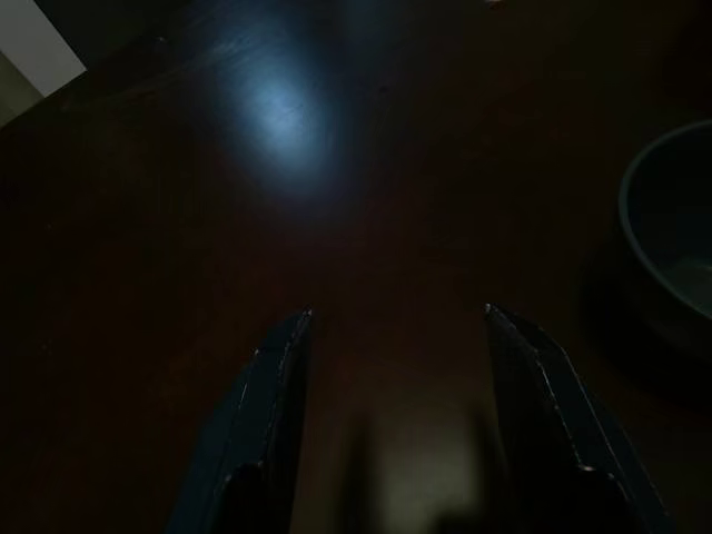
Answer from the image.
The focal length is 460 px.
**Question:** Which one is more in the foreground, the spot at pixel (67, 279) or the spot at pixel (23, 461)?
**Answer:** the spot at pixel (23, 461)

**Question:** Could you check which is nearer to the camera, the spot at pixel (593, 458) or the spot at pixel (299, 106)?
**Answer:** the spot at pixel (593, 458)

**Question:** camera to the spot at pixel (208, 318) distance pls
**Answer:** approximately 236 mm

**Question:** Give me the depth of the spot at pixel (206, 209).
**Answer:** approximately 279 mm

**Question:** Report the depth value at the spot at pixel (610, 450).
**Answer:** approximately 68 mm

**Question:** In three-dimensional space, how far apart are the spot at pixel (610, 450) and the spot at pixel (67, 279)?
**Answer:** approximately 289 mm

